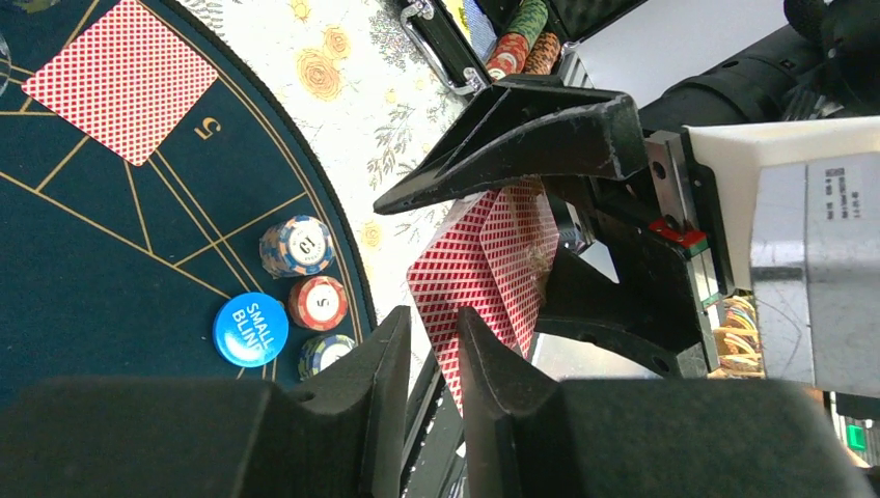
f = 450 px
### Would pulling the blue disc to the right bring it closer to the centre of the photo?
Yes.

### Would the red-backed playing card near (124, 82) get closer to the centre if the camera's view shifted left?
Yes.

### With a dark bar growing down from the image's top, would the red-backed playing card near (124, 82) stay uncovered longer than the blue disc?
No.

